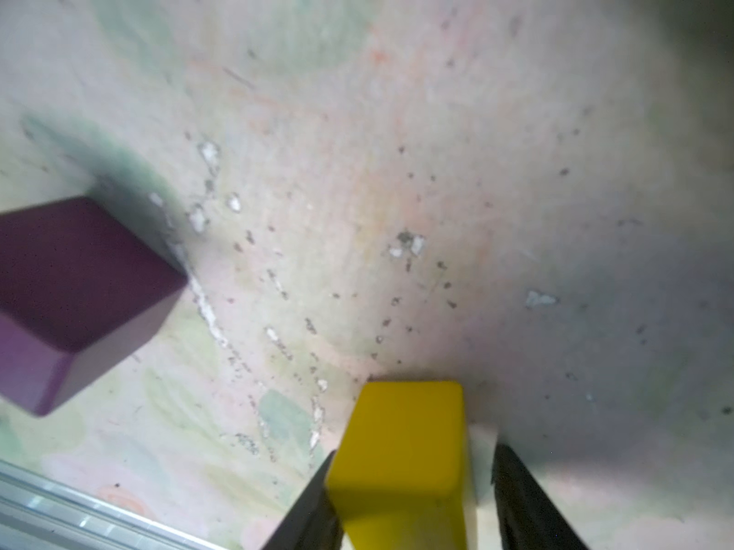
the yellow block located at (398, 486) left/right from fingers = Left: 3mm
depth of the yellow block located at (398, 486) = 63mm
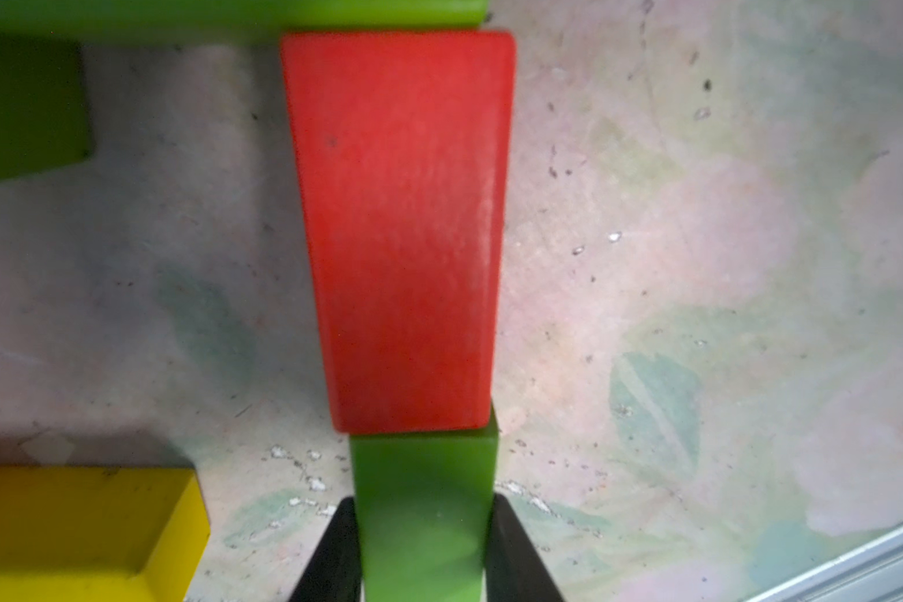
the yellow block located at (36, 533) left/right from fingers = Left: 93mm
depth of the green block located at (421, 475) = 74mm
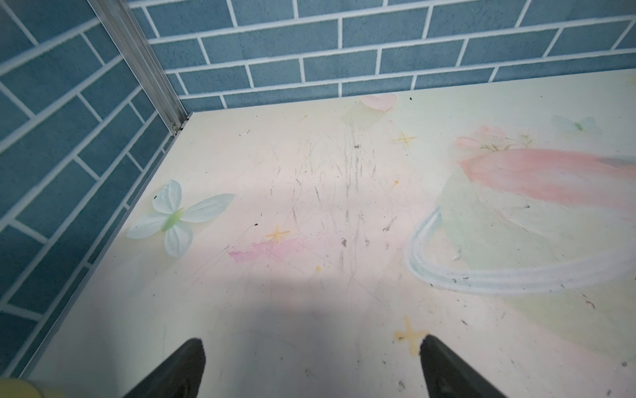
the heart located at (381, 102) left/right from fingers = Right: 105mm
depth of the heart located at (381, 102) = 342mm
